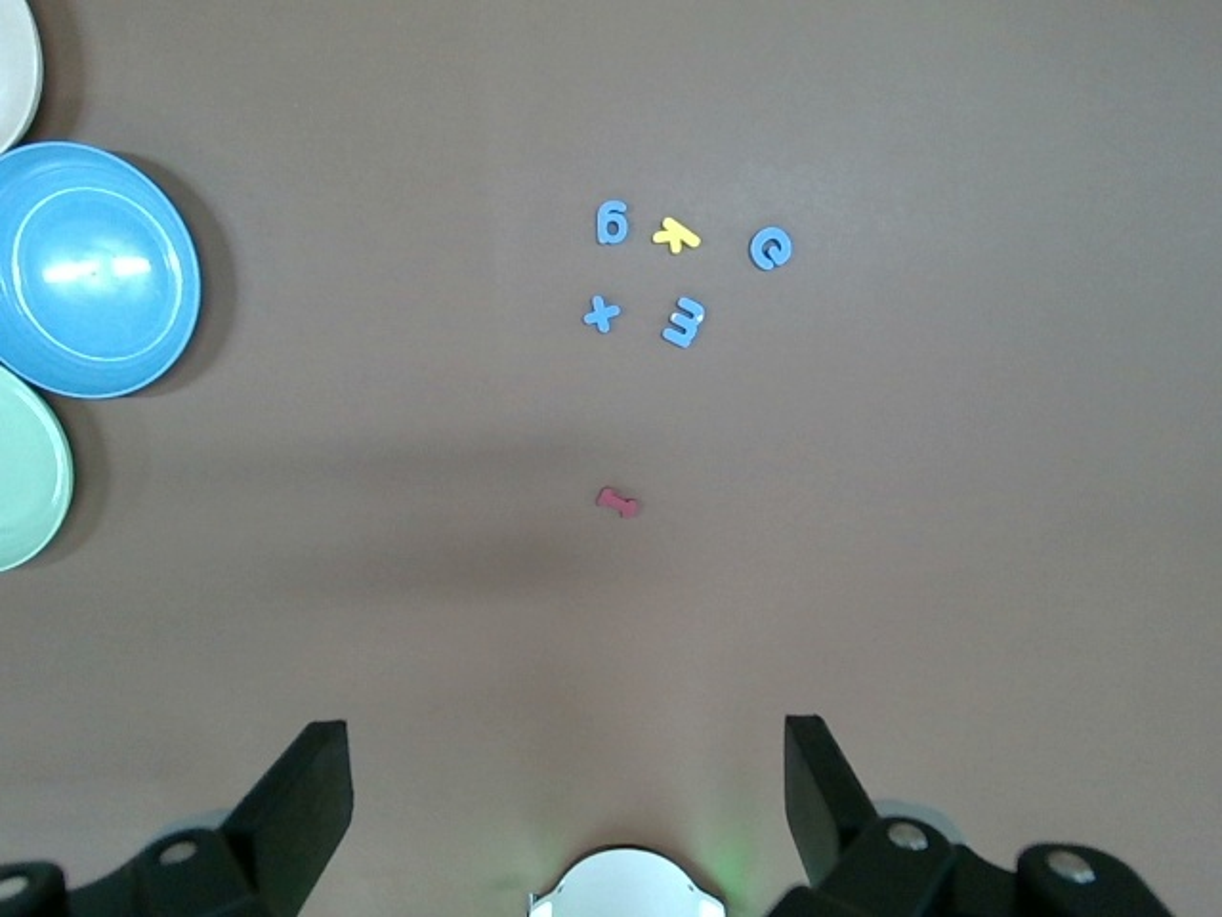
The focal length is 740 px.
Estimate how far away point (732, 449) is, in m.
0.626
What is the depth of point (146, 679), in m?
0.683
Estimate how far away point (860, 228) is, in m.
0.587
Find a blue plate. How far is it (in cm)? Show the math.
Location: (100, 266)
Opposite edges: (100, 149), (100, 396)
Size in pixels = 396 - 149 = 247 px
Physical size ~ 19.4 cm
Distance from the camera = focal length * physical size / size in pixels = 740 * 19.4 / 247 = 58.1 cm
